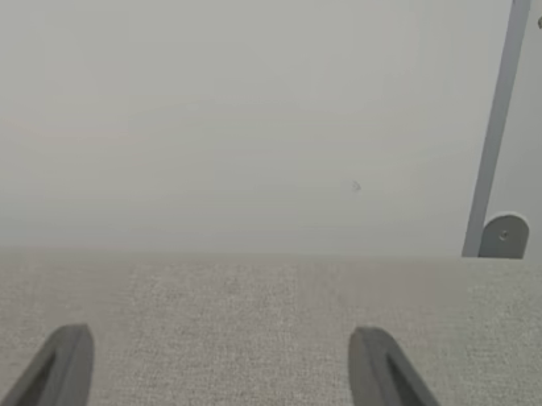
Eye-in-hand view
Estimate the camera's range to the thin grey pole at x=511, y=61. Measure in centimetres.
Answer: 55.9cm
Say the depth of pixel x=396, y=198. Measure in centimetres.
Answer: 58.7cm
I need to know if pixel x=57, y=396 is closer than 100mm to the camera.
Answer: yes
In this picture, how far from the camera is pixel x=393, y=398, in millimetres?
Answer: 90mm
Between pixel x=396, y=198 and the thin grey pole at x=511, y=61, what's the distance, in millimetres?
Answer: 141mm
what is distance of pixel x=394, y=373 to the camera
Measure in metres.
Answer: 0.097m
